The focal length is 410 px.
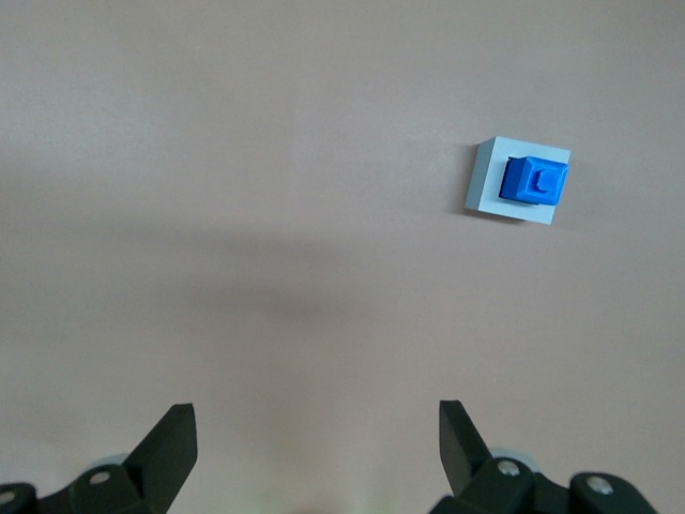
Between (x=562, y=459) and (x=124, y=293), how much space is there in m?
0.725

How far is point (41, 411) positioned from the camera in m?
0.670

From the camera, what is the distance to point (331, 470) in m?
0.660

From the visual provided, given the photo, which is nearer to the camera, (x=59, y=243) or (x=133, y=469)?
(x=133, y=469)

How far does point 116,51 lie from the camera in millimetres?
576

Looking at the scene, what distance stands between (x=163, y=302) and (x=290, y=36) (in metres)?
0.430

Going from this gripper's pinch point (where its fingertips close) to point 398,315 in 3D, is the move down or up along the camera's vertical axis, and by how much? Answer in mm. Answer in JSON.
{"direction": "down", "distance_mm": 33}

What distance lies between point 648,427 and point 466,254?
1.276 feet

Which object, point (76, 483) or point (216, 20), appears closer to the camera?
point (76, 483)

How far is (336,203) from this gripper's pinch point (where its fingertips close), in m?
0.460

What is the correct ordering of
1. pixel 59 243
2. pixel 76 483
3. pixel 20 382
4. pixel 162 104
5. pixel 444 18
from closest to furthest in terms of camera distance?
pixel 76 483 < pixel 444 18 < pixel 162 104 < pixel 59 243 < pixel 20 382

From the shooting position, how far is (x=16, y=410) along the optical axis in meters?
0.672

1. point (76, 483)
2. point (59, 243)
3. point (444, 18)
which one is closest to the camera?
point (76, 483)

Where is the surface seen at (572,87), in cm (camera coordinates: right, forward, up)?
(30.5, 55.4, 23.1)

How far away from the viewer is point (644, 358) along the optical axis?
1.983 feet

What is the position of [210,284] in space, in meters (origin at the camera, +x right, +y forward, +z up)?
(-0.207, 0.623, -0.040)

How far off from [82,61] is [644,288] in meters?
0.868

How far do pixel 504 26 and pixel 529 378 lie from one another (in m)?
0.502

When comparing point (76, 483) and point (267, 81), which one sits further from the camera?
point (267, 81)

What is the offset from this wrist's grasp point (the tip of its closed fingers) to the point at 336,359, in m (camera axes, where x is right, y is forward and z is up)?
(-0.007, 0.475, -0.102)

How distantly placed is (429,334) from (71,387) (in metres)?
0.580

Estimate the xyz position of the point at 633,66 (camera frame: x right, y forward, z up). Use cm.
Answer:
(38.2, 54.6, 25.5)

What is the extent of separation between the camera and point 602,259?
1.923 feet

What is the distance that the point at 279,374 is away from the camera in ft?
2.097

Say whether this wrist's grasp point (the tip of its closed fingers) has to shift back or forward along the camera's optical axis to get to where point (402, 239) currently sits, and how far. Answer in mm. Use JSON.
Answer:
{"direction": "forward", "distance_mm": 443}

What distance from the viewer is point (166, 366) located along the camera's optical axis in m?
0.646

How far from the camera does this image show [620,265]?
58.6cm
